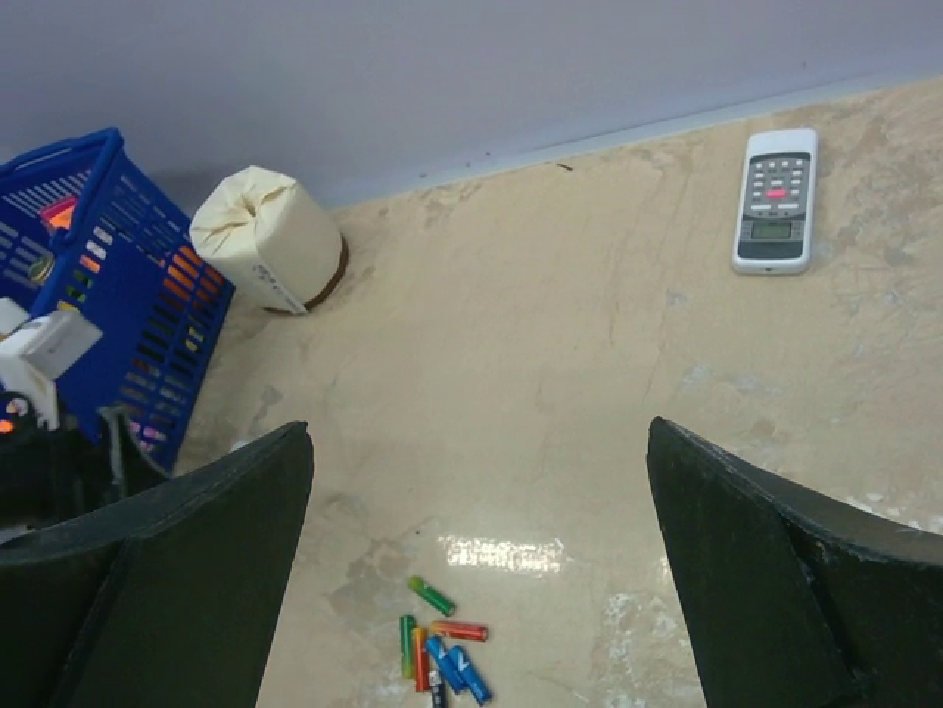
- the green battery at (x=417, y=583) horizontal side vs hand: left
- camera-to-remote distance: 17.8 in
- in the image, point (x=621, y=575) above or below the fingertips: below
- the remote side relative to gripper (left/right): right
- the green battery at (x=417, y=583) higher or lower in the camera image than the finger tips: lower
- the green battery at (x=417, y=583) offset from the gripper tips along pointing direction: 3.0 in
